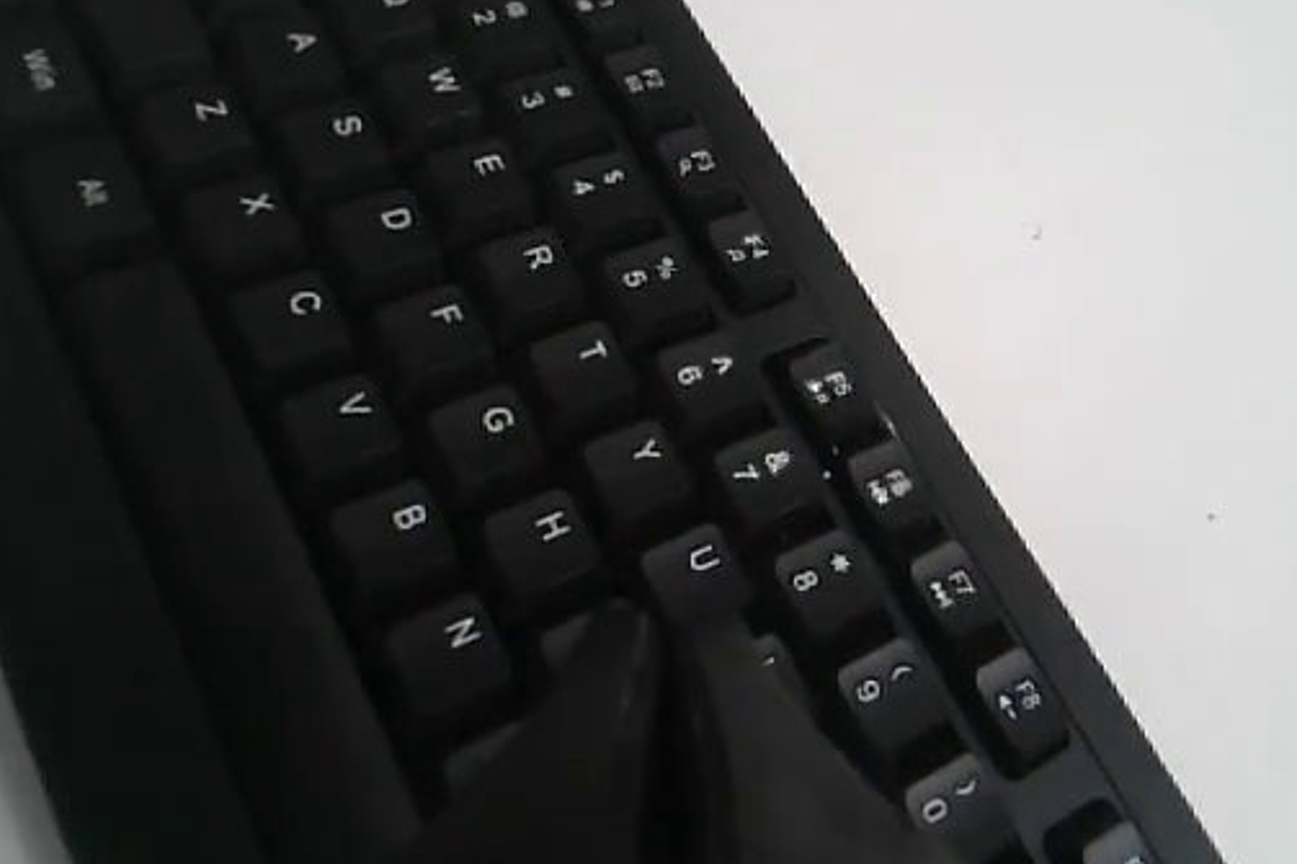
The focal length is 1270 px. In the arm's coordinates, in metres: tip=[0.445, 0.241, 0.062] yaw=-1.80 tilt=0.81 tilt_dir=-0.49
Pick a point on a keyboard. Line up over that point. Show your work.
Keyboard: pixel (372, 300)
Going straight down, the gripper lands at: (506, 839)
Gap right in the image ≈ -0.029 m
Gap up in the image ≈ 0.079 m
Image right, in the arm's axes = (cos(yaw), sin(yaw)) = (cos(-1.80), sin(-1.80)) = (-0.227, -0.974)
Image up, in the arm's axes = (-sin(yaw), cos(yaw)) = (0.974, -0.227)
Move = gap right × image right + gap up × image up = -0.029 × (-0.227, -0.974) + 0.079 × (0.974, -0.227) = (0.084, 0.010) m
New position = tip + move = (0.445, 0.241) + (0.084, 0.010) = (0.529, 0.251) m
Distance to move = √(0.084² + 0.010²) = 0.085 m
Lined up before the move (within 0.02 m)? 0.085 ≥ 0.02, so no
